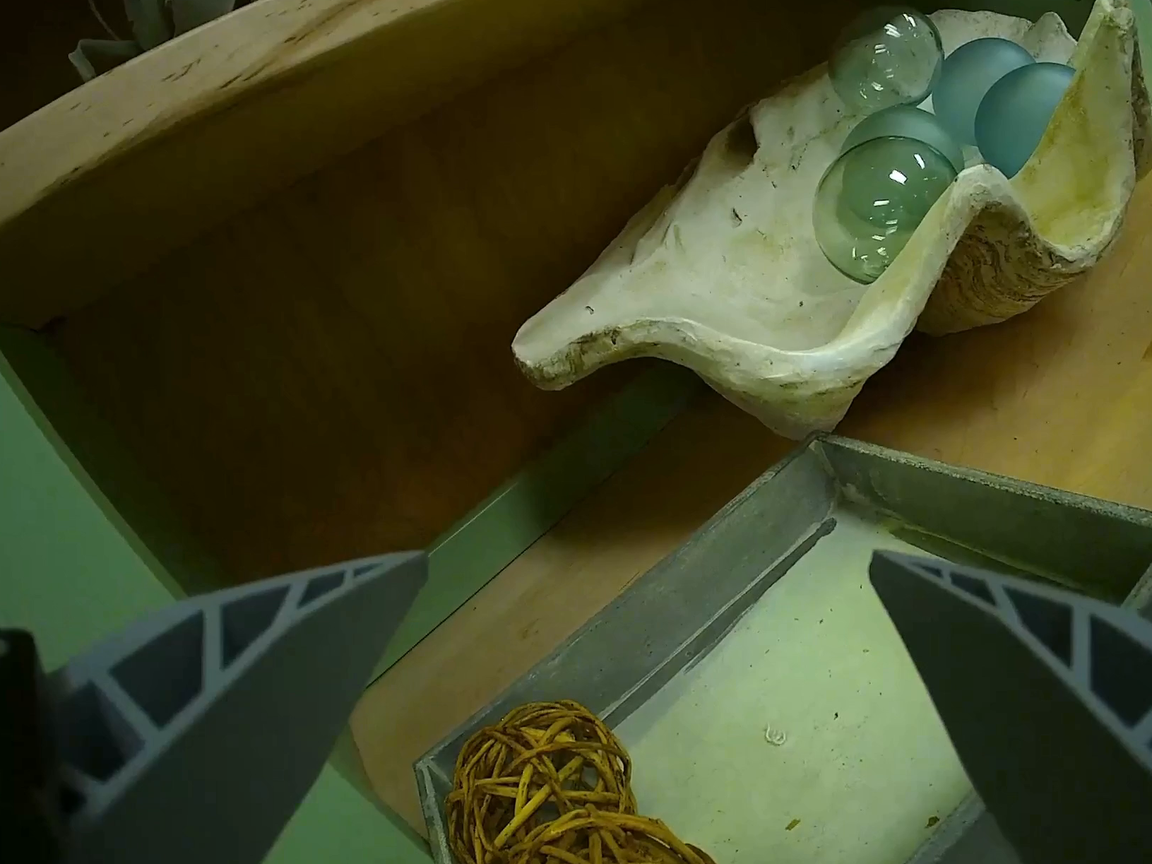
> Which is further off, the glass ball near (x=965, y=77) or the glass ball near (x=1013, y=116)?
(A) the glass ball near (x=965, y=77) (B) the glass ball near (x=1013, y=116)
(A) the glass ball near (x=965, y=77)
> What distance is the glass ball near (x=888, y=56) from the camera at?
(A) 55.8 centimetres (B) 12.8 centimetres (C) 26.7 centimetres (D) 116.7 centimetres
(A) 55.8 centimetres
